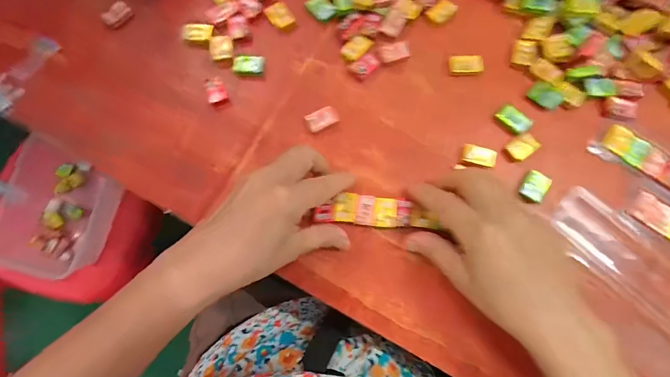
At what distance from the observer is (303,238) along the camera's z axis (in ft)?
0.817

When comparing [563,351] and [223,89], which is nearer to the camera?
[563,351]

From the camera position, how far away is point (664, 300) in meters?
0.274

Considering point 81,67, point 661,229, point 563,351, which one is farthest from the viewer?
point 81,67

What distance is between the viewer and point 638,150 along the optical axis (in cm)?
29.1

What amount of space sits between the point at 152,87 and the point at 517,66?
0.352 metres

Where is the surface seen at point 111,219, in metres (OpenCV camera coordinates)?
(-0.393, 0.054, 0.588)

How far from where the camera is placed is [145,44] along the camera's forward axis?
12.85 inches

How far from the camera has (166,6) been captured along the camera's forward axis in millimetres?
325

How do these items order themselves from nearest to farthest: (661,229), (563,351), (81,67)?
(563,351), (661,229), (81,67)

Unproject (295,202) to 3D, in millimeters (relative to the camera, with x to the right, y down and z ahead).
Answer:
(-28, 10, 235)

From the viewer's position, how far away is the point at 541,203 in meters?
0.292

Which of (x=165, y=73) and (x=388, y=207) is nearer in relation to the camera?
(x=388, y=207)

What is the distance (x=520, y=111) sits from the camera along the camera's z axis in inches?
12.09

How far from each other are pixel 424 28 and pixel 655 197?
253 millimetres

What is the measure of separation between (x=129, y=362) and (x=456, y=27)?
1.266 ft

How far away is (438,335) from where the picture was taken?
0.275 meters

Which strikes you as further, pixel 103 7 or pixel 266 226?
pixel 103 7

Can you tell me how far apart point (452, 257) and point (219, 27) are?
0.294 metres

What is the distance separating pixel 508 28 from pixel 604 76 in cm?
9.8

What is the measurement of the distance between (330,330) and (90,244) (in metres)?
0.456

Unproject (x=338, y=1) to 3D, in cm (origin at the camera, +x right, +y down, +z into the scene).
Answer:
(0.3, -17.7, 31.6)

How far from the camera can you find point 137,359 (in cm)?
22.5
